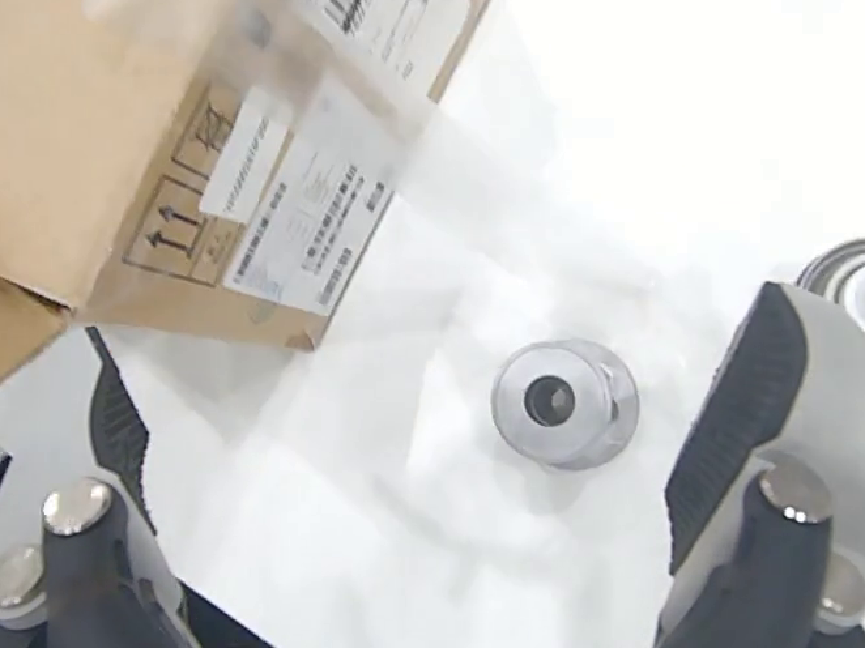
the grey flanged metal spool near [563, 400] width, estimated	4.9cm.
